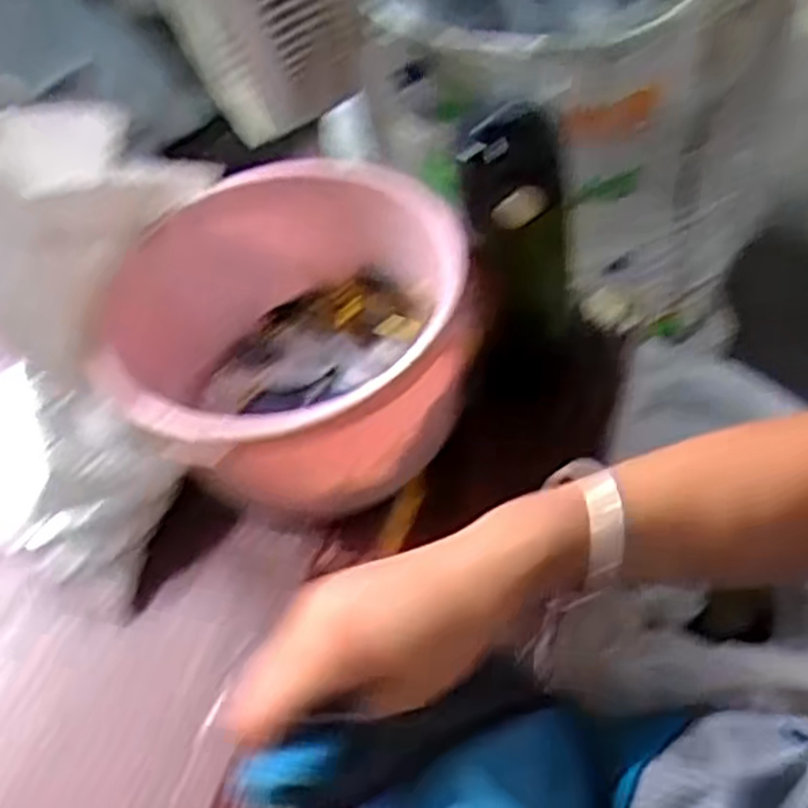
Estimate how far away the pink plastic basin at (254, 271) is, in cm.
53.1
